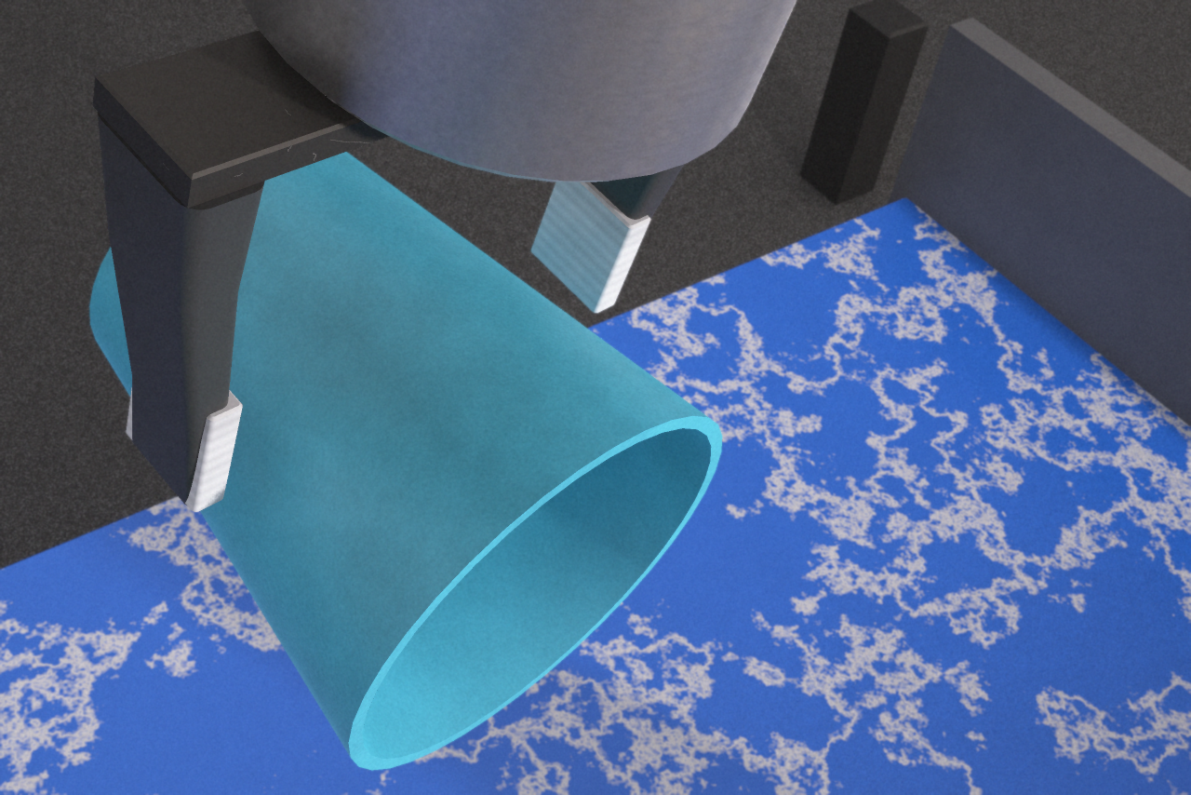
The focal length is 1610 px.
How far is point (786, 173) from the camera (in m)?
2.082
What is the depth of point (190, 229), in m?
0.214
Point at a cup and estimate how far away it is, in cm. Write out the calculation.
Pixel: (427, 462)
Opposite edges: (272, 629), (525, 284)
Size in the image = √((525 − 272)² + (629 − 284)²) = 428 px
Physical size ≈ 7.8 cm
Distance = focal length × physical size / size in the image = 1610 × 7.8 / 428 = 29.3 cm
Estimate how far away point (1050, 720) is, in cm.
74.6
